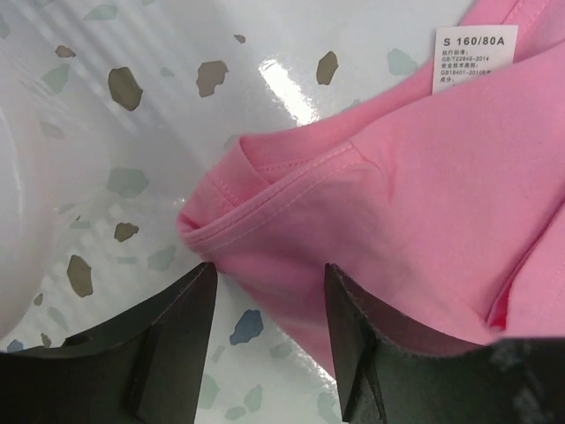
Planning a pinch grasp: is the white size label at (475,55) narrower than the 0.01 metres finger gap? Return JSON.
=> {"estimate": false}
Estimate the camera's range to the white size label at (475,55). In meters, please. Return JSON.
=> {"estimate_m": 0.142}
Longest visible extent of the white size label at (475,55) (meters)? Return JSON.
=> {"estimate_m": 0.030}
